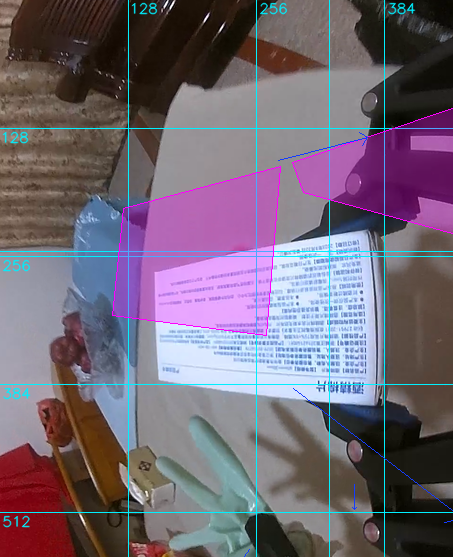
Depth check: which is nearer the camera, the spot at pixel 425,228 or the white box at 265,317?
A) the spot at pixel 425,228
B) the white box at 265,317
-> B
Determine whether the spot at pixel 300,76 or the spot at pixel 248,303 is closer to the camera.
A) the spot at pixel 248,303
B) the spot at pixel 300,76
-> A
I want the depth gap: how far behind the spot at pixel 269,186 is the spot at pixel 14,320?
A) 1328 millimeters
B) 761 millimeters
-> A
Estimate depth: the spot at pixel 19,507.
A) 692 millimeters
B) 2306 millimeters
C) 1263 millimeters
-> A
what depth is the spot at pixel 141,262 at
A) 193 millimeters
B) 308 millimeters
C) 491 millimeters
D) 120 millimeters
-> C
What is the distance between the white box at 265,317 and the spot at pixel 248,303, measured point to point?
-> 9 millimeters.
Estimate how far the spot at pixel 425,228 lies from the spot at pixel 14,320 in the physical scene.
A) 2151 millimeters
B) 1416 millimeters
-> A
